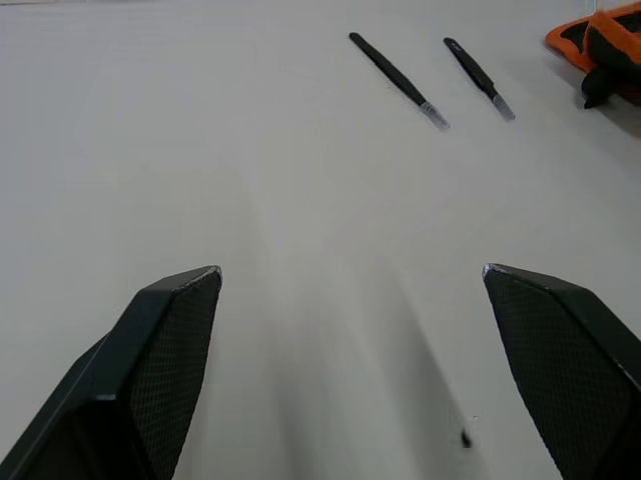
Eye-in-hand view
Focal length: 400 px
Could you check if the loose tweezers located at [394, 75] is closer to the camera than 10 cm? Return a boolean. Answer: false
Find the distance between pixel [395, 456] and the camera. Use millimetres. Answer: It's 112 mm away.
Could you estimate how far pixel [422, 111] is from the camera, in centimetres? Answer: Depth: 22.2 cm.
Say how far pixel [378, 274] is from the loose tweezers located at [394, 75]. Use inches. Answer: Approximately 5.7 in.
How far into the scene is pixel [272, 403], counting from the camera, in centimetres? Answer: It's 11.8 cm away.
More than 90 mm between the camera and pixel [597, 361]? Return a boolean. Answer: false
